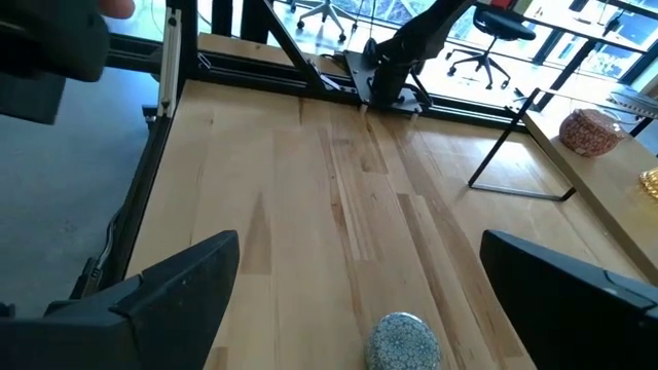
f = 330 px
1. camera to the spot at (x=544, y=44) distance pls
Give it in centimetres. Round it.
356 cm, roughly.
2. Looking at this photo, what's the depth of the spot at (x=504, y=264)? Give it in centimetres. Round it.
The spot at (x=504, y=264) sits about 9 cm away.
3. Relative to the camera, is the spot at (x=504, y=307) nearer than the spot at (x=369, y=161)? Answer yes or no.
yes
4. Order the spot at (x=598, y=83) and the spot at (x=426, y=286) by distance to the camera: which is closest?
Going with the spot at (x=426, y=286).
